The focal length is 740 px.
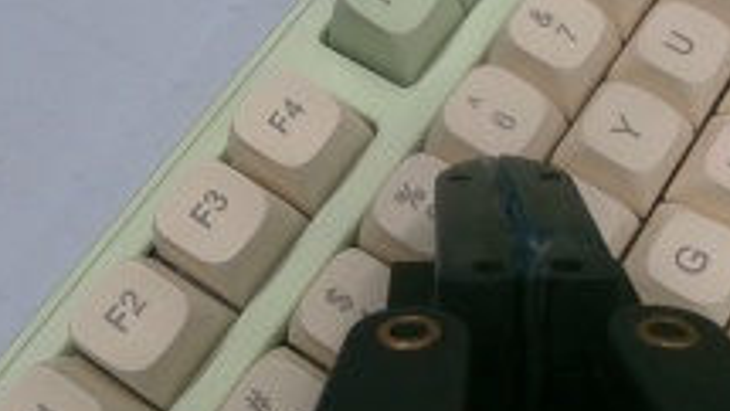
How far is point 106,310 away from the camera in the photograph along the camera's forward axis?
0.363 feet

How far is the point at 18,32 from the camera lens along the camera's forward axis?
197mm

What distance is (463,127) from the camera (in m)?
0.116

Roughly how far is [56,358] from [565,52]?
9.1cm

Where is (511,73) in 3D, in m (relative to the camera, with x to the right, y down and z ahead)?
(0.024, -0.022, 0.121)

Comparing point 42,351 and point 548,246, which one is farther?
point 42,351

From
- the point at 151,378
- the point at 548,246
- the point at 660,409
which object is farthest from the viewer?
the point at 151,378

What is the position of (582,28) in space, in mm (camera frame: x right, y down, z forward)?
(36, -29, 121)

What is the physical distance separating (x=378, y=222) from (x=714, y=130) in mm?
55

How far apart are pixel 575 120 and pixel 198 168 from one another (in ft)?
0.195

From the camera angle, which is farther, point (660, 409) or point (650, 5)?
point (650, 5)

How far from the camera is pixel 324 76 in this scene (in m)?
0.132

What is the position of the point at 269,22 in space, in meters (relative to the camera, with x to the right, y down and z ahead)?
(-0.021, -0.043, 0.182)

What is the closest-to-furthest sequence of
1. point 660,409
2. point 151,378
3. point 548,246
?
point 660,409 < point 548,246 < point 151,378

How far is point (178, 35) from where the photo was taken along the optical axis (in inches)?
7.31

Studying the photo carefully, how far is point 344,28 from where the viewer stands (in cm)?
13.0

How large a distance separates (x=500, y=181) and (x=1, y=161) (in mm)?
130

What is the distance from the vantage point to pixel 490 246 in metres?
0.085

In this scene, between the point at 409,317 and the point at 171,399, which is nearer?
the point at 409,317

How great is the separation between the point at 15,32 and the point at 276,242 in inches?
4.65

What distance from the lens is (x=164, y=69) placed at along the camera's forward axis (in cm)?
18.2

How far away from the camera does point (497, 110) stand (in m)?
0.116
